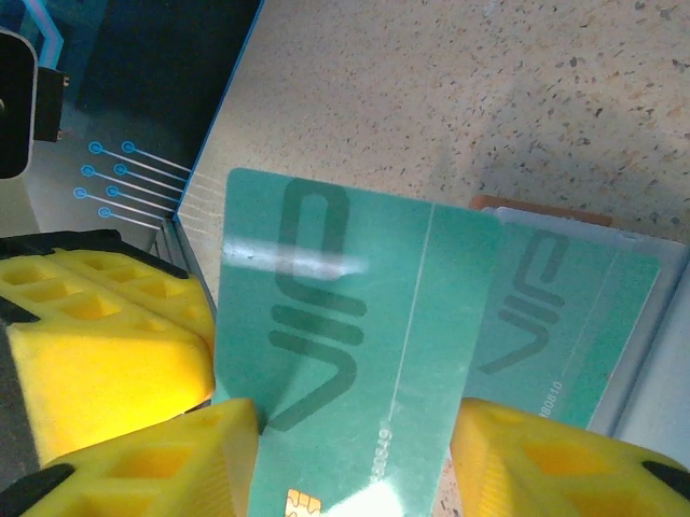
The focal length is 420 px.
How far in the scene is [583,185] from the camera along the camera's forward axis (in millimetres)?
156

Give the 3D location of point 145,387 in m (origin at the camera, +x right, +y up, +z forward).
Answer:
(-0.044, -0.027, 0.091)

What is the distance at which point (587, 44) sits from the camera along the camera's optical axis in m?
0.170

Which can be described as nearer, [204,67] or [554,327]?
[554,327]

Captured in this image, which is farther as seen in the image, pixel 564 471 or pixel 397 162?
pixel 397 162

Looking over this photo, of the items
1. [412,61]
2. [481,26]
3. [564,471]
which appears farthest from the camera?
[412,61]

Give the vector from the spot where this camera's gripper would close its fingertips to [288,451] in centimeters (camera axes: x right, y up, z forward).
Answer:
(-1.4, -0.7, 0.0)

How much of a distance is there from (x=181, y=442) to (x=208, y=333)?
3.3 centimetres

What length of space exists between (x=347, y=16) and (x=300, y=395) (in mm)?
356

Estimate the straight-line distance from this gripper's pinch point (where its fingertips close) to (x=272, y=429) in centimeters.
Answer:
1.8

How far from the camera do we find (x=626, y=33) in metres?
0.158

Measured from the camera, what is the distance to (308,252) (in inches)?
3.31

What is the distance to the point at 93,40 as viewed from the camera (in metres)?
0.554

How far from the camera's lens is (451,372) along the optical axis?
0.259ft

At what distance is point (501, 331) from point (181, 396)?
109mm

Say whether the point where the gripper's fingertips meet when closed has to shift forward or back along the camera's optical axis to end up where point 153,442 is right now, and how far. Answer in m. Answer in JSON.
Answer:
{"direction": "back", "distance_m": 0.022}

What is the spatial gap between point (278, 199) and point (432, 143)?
0.164 m

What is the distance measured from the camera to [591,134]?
0.159 m

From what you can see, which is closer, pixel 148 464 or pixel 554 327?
pixel 148 464

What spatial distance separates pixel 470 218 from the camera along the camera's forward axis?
0.240 feet

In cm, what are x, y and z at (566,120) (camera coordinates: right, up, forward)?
(8.9, 5.8, 16.9)

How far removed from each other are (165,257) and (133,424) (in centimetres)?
57.1

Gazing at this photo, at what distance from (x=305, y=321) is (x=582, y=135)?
0.456 ft

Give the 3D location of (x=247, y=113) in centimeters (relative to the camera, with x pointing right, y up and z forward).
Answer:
(-11.7, 17.7, 49.9)

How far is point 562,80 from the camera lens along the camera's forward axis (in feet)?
0.573

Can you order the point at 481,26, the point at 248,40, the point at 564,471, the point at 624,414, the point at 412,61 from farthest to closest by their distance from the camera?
the point at 248,40, the point at 412,61, the point at 481,26, the point at 624,414, the point at 564,471

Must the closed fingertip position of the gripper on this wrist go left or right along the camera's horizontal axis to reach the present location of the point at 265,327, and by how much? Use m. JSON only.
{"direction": "left", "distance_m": 0.019}
